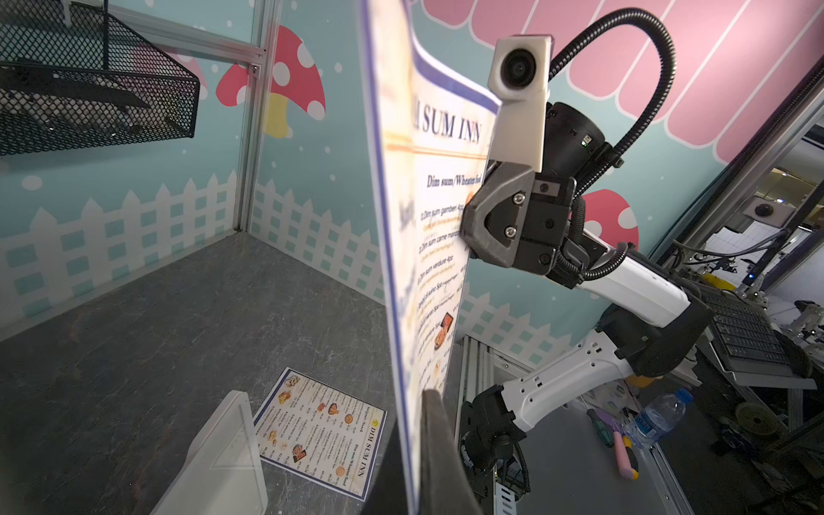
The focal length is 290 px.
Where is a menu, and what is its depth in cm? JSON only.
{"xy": [319, 430], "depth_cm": 48.9}
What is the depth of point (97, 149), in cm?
47.3
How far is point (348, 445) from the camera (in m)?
0.49
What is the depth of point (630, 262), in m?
0.36
